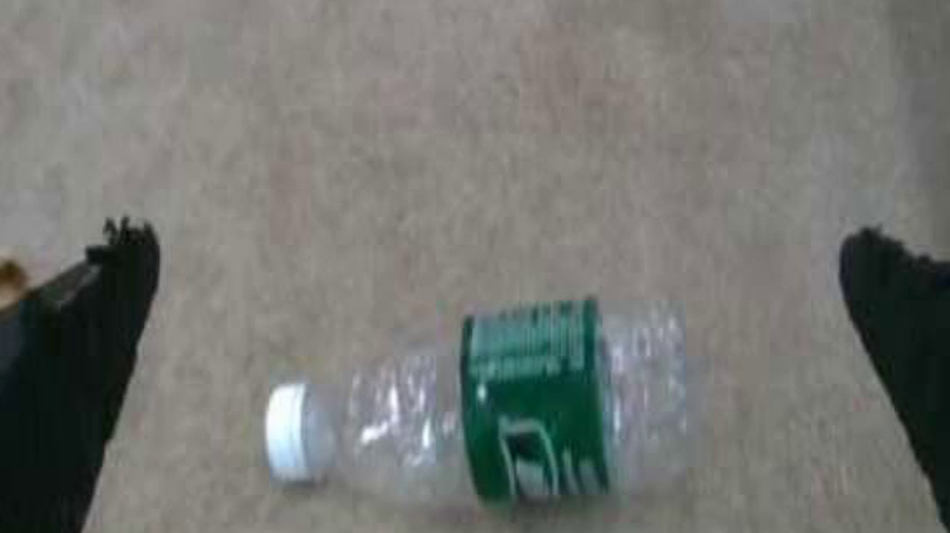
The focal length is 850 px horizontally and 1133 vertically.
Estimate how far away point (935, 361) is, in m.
0.105
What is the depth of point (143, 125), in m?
0.524
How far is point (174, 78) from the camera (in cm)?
54.7
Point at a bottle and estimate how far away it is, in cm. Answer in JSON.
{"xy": [560, 400], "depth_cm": 31.6}
